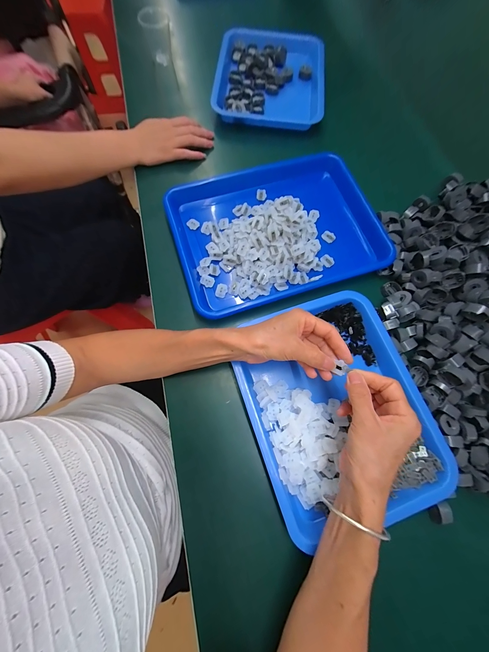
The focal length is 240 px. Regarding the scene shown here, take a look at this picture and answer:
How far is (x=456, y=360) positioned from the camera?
0.311m

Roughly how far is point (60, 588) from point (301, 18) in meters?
1.236

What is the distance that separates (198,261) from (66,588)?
1.212ft

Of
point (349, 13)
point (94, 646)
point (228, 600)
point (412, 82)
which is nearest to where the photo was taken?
point (94, 646)

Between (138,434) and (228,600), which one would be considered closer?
(228,600)

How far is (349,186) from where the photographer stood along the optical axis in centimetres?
42.3

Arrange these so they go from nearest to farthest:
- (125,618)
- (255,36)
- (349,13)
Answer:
(125,618) → (255,36) → (349,13)

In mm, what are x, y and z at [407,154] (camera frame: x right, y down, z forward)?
(614, -645, 899)

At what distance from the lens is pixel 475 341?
31.6cm

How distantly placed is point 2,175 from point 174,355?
0.346m

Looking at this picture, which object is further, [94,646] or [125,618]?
[125,618]

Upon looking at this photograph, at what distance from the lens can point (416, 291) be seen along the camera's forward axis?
0.363 metres

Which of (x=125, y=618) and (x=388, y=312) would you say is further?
(x=388, y=312)

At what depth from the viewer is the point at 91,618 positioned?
172 mm

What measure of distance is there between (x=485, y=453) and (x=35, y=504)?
489mm

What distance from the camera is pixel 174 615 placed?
2.688 ft

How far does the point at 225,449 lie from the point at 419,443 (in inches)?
10.09

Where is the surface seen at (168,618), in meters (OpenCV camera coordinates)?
(-0.260, 0.996, 0.816)

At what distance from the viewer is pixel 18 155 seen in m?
0.328

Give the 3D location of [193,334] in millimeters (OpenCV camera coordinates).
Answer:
(-62, 10, 290)

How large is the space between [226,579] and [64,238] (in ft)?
2.399

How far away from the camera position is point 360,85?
0.811 m

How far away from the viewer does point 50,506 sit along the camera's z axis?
192 mm
